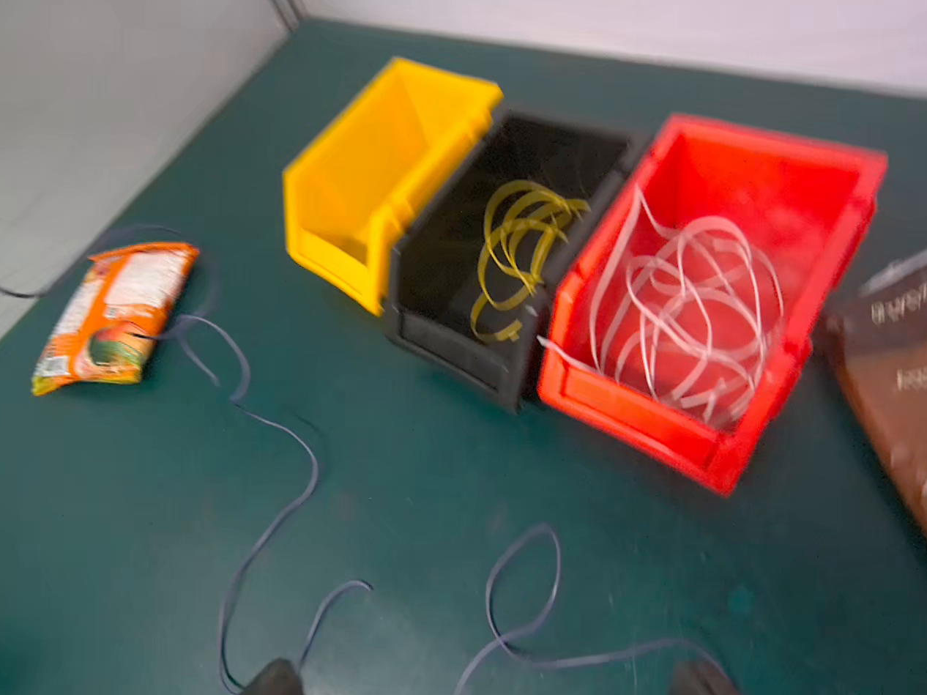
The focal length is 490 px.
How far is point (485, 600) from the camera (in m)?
0.297
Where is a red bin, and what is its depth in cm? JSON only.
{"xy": [796, 187], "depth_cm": 30.2}
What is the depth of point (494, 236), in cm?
40.3
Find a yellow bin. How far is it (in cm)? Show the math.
Position in the image: (367, 175)
Edges: (314, 273), (434, 68)
Size in the image = √((434 − 314)² + (273 − 68)²) = 238 px
Real size ≈ 19.1 cm
Depth = focal length × real size / size in the image = 490 × 19.1 / 238 = 39.3 cm
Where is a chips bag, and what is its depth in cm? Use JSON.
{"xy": [132, 285], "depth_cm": 48.9}
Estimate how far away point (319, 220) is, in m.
0.425
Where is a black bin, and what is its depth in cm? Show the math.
Position in the image: (581, 162)
Edges: (442, 365), (554, 121)
Size in the image = √((554 − 442)² + (365 − 121)²) = 268 px
Real size ≈ 19.1 cm
Depth = focal length × real size / size in the image = 490 × 19.1 / 268 = 34.9 cm
